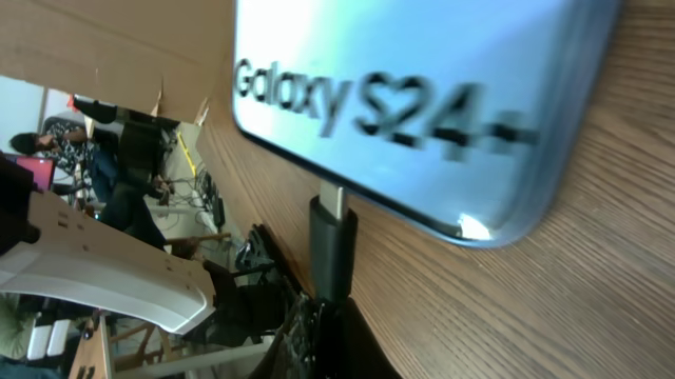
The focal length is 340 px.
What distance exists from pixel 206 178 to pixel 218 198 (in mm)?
294

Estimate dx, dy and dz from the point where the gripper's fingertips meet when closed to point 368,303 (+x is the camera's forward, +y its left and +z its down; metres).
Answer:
(0.314, -0.041, 0.104)

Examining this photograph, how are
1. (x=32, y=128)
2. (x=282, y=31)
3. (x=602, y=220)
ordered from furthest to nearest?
(x=32, y=128) > (x=602, y=220) > (x=282, y=31)

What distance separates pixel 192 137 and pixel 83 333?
186.0 centimetres

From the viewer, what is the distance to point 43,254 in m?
0.235

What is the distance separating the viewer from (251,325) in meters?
0.424

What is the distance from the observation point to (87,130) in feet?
10.853

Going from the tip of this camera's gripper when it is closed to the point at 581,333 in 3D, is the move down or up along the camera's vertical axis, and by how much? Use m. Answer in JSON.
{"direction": "down", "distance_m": 0.075}

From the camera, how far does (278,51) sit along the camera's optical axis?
0.068 metres

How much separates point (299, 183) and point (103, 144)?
11.814ft

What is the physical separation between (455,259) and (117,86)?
0.760 meters

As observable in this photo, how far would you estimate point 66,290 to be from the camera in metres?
0.264

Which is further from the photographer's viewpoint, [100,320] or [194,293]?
[100,320]

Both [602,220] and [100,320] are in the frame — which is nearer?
[602,220]

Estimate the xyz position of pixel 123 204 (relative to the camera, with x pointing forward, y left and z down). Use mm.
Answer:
(1949, 1207, 97)

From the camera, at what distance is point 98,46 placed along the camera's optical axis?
672mm

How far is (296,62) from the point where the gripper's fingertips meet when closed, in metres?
0.066

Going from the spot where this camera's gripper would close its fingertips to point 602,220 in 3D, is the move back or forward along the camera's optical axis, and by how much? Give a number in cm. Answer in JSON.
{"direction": "forward", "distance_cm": 16.0}

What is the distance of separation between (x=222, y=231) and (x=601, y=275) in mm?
2413

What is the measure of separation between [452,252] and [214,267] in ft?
0.898

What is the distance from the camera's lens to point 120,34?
0.680 m

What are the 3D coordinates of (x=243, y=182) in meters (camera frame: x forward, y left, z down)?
(0.670, 0.179, -0.010)

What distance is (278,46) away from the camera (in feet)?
0.223

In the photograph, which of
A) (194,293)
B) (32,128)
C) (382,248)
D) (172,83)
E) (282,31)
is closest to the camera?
(282,31)

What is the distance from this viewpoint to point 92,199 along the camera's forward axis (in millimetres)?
2971

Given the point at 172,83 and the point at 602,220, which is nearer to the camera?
the point at 602,220

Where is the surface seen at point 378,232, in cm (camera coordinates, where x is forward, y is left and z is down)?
(41.1, -5.2, 5.3)
